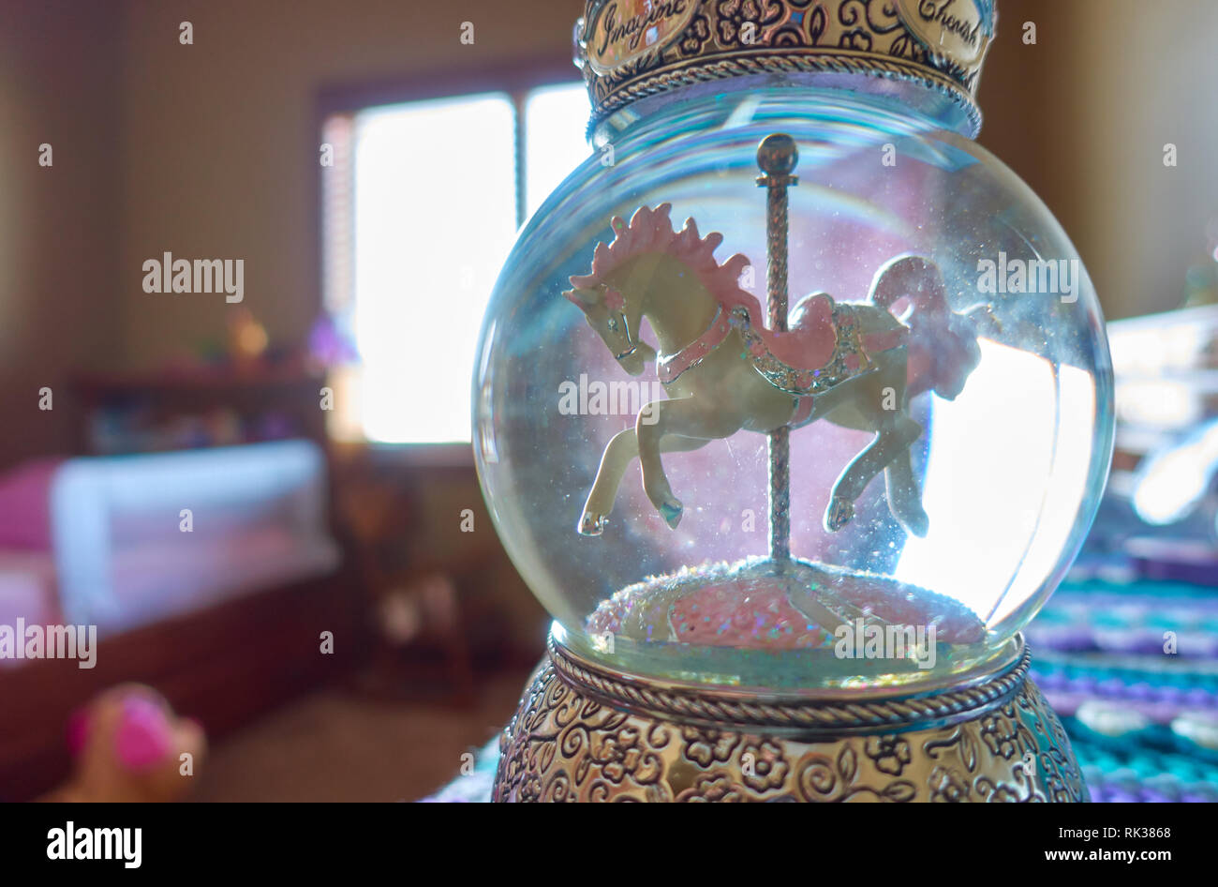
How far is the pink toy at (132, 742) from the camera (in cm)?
130.7
